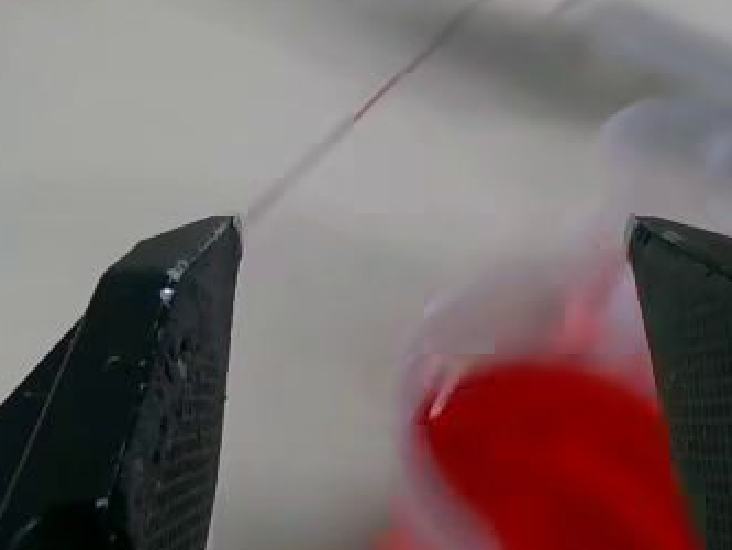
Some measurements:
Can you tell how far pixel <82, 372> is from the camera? 0.068 m
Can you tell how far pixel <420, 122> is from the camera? 0.422 m
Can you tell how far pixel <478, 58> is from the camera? 0.465 m
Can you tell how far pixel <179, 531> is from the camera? 0.074 m
